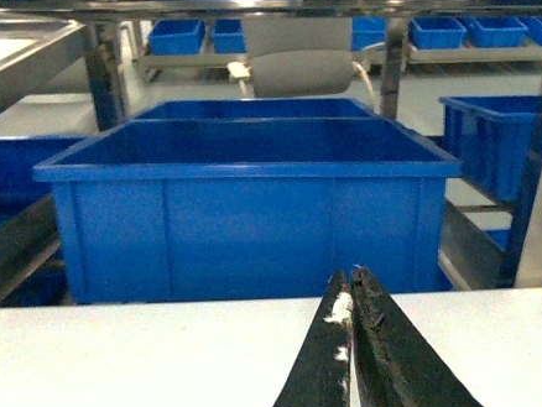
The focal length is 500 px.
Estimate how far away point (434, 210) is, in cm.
57.2
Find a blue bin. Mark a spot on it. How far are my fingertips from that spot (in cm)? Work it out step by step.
Where the fingertips would meet: pixel (349, 289), depth ≈ 10.0 cm
Blue bin: pixel (198, 208), depth ≈ 55.0 cm
Forward = object depth - fingertip depth = 55.0 - 10.0 = 45.0 cm
Right of the fingertips ≈ -12.7 cm
Down from the fingertips ≈ 1.3 cm
Distance = √(forward² + right² + down²) = √(45.0² + (-12.7)² + 1.3²) = 46.8 cm
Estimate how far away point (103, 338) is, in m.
0.471
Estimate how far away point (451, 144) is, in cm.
116.9
